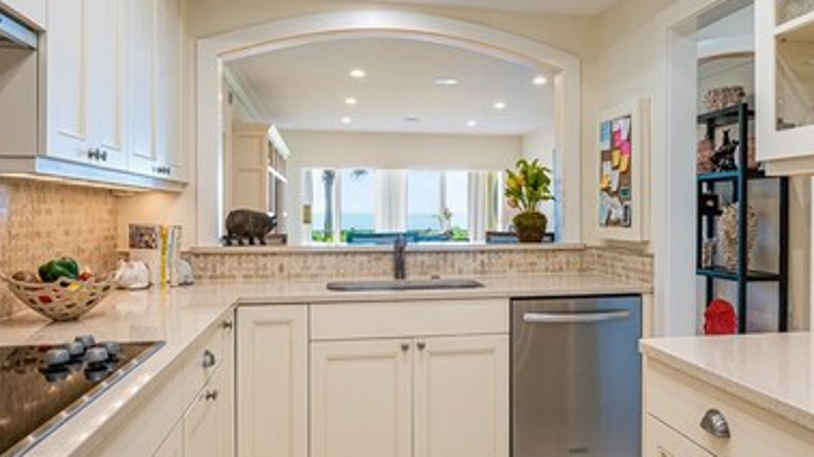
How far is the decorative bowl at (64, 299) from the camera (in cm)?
177.1
